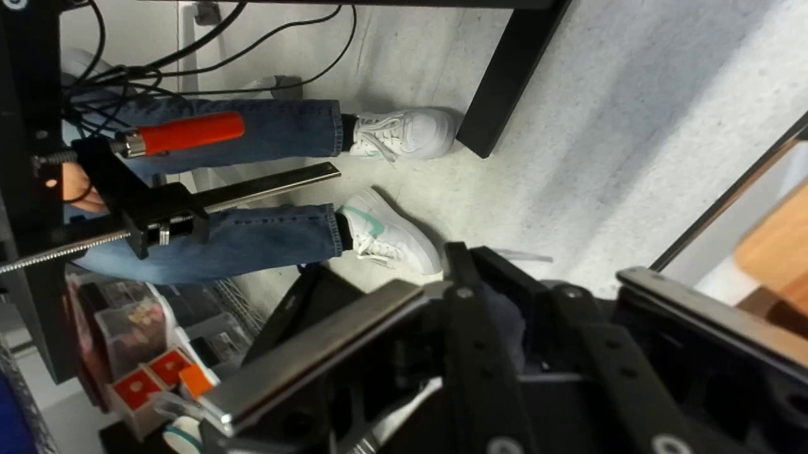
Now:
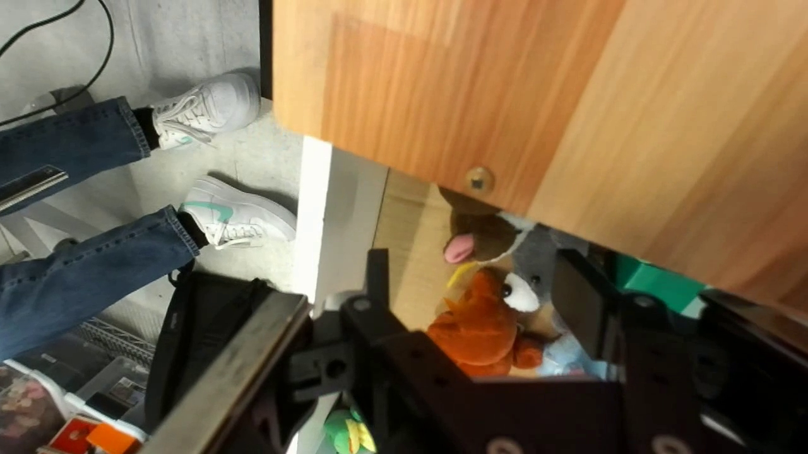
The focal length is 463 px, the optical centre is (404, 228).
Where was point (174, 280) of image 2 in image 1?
[302, 267]
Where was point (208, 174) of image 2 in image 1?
[372, 187]
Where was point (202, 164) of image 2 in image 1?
[370, 176]
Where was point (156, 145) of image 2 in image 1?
[347, 149]
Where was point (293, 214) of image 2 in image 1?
[436, 251]
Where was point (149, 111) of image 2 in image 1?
[354, 119]
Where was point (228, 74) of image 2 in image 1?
[432, 109]
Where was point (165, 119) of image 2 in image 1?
[365, 130]
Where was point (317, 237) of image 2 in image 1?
hidden
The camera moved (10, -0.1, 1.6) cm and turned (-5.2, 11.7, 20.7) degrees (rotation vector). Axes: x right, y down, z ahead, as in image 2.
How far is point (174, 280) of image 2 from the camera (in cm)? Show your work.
Same point in image 1: (302, 267)
Lens distortion: small
With the camera's turn undone = (302, 267) rotated by (5.2, -11.7, -20.7) degrees = (214, 280)
Shift in x = 214 - 174 = 40 px
Pixels from centre = 214 - 404 = -190 px
Depth = (focal length × move right - pixels from centre × move ahead) / shift = (463 × 10 - (-190) × 1.6) / 40 = (4630 - (-304)) / 40 = 4934 / 40 = 123.3 cm
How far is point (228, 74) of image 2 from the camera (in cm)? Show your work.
Same point in image 1: (432, 109)
Lens distortion: small
With the camera's turn undone = (432, 109) rotated by (5.2, -11.7, -20.7) degrees = (284, 76)
Shift in x = 284 - 228 = 56 px
Pixels from centre = 284 - 404 = -120 px
Depth = (focal length × move right - pixels from centre × move ahead) / shift = (463 × 10 - (-120) × 1.6) / 56 = (4630 - (-192)) / 56 = 4822 / 56 = 86.1 cm
